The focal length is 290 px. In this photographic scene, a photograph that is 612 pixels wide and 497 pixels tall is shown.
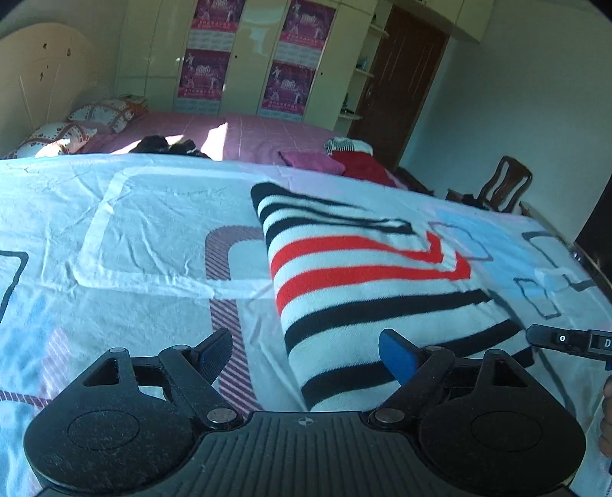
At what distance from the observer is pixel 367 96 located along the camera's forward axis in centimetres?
279.2

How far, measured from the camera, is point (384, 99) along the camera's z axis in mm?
2851

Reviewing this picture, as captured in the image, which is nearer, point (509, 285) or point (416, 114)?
point (509, 285)

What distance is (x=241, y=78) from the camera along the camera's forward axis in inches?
79.89

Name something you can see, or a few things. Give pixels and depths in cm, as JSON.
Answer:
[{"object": "wooden chair", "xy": [504, 183], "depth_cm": 205.2}, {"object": "brown door", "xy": [405, 77], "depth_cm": 267.5}, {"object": "pink cloth", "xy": [312, 158], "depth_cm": 125.0}, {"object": "pink cover", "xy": [249, 133], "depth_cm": 143.5}, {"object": "patterned sheet", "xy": [145, 229], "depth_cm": 29.3}, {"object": "cream wardrobe", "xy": [244, 57], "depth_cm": 190.4}]

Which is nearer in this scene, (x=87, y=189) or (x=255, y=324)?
(x=255, y=324)

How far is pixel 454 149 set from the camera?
106.42 inches

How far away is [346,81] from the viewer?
2247 millimetres

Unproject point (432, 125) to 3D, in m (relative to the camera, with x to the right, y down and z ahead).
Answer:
(1.540, -1.704, 2.979)

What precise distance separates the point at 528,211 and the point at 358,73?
6.971 feet

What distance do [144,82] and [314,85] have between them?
1.518 meters

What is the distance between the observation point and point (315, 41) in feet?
6.301

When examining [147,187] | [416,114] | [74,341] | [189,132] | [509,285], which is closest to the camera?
[74,341]

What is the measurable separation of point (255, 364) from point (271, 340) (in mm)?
28

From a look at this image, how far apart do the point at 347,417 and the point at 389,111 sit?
11.786ft

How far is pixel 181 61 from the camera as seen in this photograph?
176.7cm

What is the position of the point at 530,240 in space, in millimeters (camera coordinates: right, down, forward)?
(675, -74, 667)

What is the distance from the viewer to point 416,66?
2594 mm
